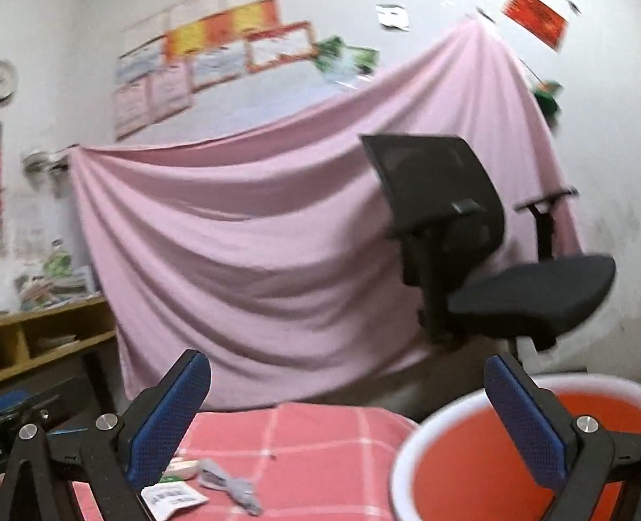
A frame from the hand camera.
Relative to the camera, pixel x=147, y=247 sits at a depth of 107.1 cm.
Looking through the camera, pixel x=353, y=198 is about 106.5 cm away.
Pixel x=480, y=72 has a depth from the camera of 101.5 cm.
Relative to the camera, pixel x=573, y=69 sits at a depth of 101.2 cm.
